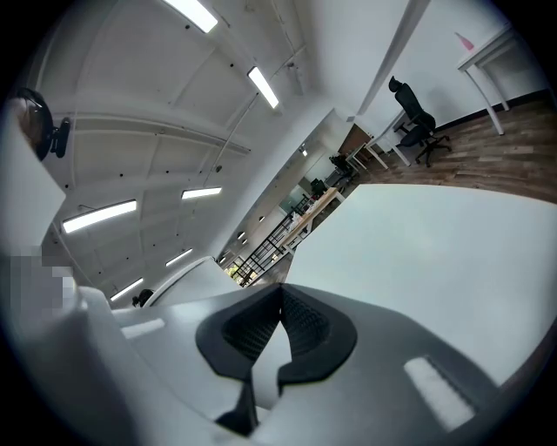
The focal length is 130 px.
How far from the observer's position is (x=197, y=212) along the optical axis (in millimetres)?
4459

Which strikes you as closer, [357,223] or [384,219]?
[384,219]

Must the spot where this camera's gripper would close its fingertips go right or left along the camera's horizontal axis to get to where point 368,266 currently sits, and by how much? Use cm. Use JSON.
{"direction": "right", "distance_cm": 18.0}

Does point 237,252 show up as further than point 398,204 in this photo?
Yes

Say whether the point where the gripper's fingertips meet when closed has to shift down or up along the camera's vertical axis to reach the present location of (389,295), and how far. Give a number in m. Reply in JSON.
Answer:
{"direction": "down", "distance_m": 0.055}

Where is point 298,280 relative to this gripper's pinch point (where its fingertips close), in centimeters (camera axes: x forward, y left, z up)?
(34.8, -7.1, -16.5)

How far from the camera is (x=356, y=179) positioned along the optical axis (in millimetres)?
4424

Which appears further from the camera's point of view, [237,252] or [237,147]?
[237,252]

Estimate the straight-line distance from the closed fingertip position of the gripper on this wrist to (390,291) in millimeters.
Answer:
179

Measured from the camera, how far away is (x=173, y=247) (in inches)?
178.94

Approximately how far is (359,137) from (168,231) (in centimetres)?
765.2

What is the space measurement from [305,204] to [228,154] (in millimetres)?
3423

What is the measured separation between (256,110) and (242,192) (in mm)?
2699

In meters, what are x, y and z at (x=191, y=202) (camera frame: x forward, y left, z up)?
(3.764, 2.906, 0.583)

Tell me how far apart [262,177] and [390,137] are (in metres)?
3.651

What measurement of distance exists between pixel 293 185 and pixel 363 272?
538.4 cm

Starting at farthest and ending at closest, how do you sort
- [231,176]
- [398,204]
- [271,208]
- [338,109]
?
[271,208] > [231,176] > [338,109] > [398,204]

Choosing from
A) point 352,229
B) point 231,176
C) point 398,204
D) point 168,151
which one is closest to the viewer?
point 398,204

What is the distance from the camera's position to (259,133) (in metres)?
3.684

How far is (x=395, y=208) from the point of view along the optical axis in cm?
26.8

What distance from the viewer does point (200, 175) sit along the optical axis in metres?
3.282

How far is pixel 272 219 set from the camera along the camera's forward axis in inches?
223.90

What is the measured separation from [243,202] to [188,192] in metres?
2.400

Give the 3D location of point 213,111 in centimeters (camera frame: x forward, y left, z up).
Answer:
(200.9, 133.5, 216.5)

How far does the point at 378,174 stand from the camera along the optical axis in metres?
2.762

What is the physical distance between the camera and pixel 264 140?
384.2 centimetres

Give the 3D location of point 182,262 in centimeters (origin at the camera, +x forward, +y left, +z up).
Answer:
(496.1, 442.2, -189.6)
